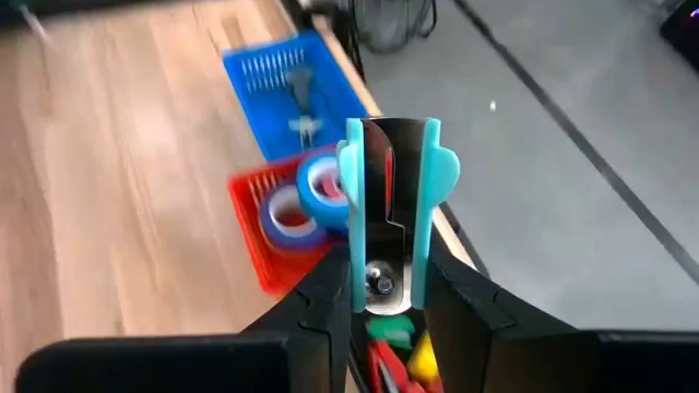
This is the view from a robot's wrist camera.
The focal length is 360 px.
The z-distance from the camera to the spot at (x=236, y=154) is 393mm.
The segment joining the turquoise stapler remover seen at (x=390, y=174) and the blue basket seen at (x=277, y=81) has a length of 384mm.
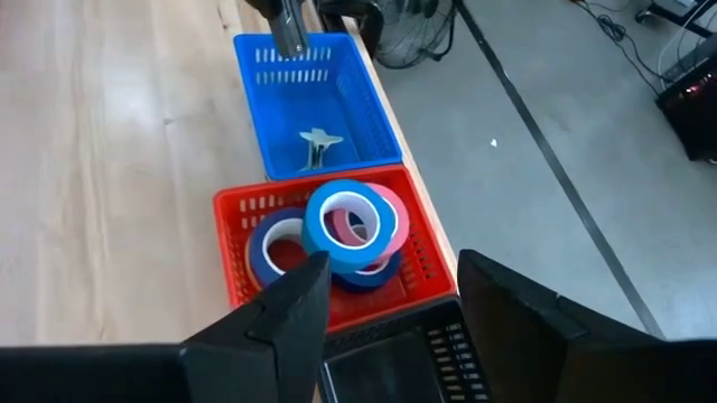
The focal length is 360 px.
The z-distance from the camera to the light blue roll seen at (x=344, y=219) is 260mm.
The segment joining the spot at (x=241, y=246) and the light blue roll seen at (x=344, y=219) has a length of 81mm.
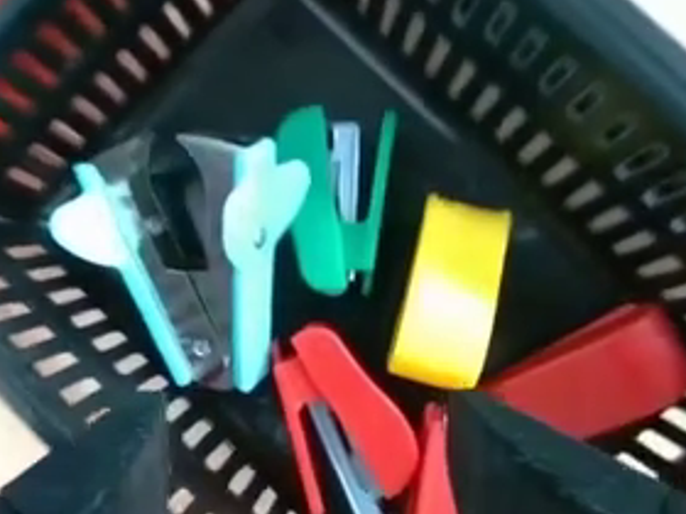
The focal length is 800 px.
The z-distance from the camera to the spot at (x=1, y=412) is 186mm.
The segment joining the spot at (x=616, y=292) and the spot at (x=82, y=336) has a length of 115mm.
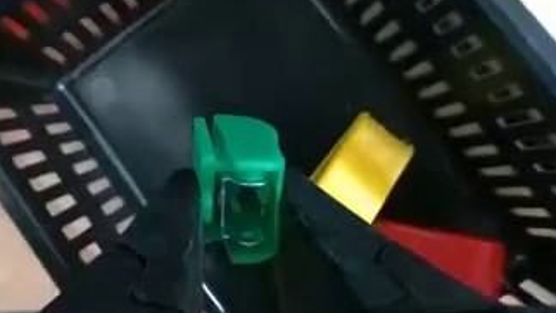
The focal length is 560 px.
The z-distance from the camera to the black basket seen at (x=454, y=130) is 166mm.
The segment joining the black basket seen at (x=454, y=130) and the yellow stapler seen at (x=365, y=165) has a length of 30mm.
